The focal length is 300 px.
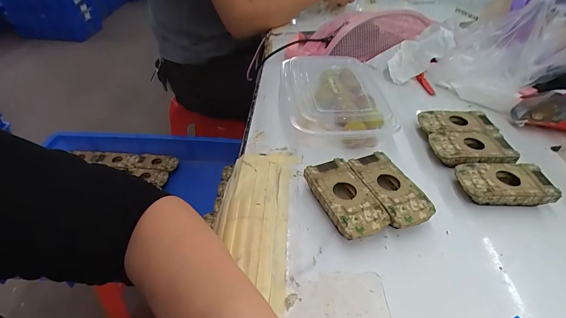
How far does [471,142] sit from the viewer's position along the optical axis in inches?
15.30

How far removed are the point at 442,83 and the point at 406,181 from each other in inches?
11.95

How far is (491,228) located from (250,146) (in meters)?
0.290

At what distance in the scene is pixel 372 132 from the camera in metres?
0.367

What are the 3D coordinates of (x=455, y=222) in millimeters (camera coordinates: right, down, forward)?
(182, 67, 318)

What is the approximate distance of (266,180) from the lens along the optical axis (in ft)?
1.159

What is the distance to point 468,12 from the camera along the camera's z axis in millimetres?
760

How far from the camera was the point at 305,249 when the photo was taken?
0.288 metres

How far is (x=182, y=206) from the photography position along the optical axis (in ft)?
0.961

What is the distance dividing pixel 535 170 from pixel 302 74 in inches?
13.22

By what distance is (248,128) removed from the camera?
1.431 feet

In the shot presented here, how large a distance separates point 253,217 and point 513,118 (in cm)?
42.8

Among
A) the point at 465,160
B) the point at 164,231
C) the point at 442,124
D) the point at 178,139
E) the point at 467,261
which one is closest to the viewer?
the point at 164,231

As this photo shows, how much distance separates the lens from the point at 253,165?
374 mm

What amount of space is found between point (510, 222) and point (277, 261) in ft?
0.825

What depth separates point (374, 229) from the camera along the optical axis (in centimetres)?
28.5

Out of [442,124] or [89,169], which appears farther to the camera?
[442,124]

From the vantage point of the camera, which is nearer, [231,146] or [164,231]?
[164,231]

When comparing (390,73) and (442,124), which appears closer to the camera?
(442,124)

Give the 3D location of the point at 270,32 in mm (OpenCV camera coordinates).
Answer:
(-28, -292, 694)

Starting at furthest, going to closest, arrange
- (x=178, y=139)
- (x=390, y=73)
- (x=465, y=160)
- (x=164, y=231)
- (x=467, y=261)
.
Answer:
(x=178, y=139) → (x=390, y=73) → (x=465, y=160) → (x=467, y=261) → (x=164, y=231)

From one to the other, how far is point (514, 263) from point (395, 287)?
12.3cm

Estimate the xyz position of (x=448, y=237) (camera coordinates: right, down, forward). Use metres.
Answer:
(0.167, 0.079, 0.305)
